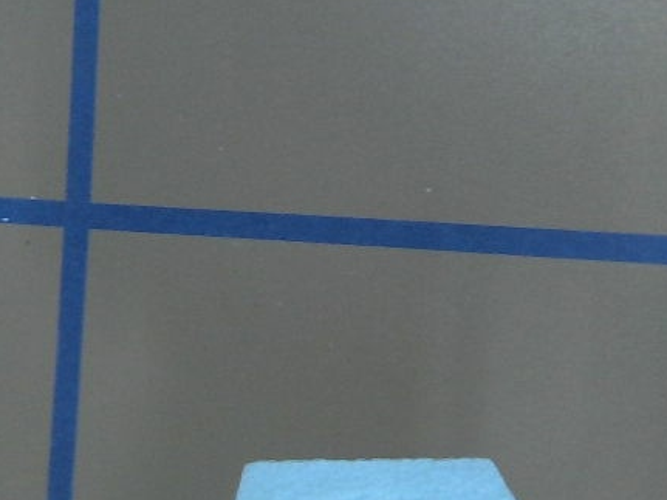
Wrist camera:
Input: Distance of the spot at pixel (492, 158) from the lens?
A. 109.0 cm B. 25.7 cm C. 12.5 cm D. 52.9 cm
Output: B
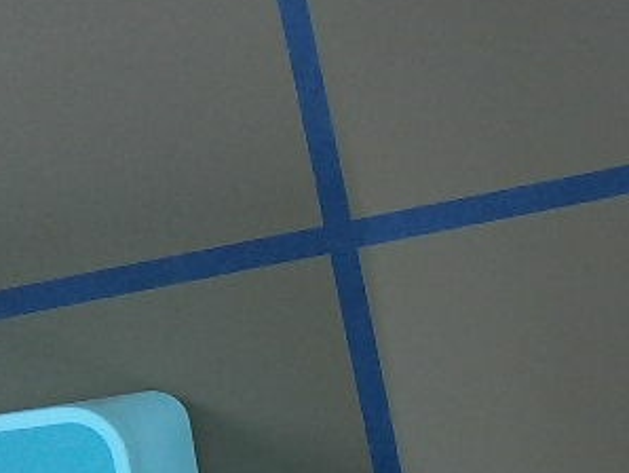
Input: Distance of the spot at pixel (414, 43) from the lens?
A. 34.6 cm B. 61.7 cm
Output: A
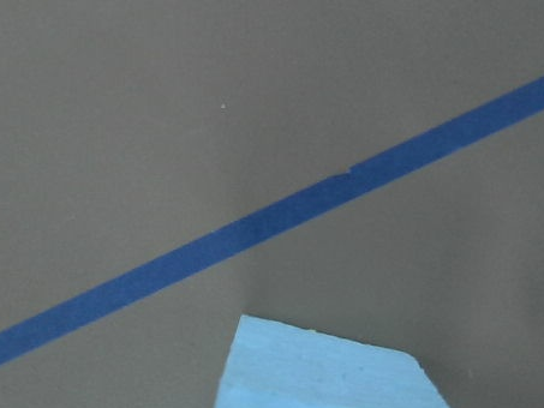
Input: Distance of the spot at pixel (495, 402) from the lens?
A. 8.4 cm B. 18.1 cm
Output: B
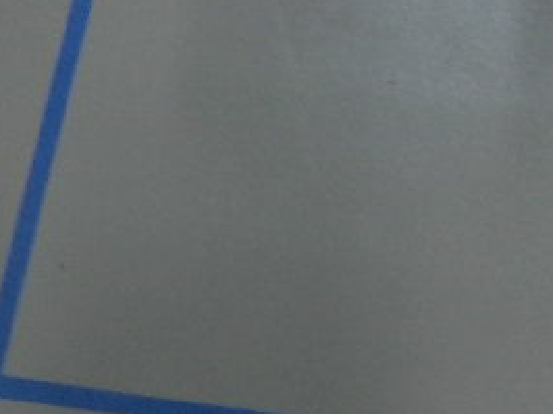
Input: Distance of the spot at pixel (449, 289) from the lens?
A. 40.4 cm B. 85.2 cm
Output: A
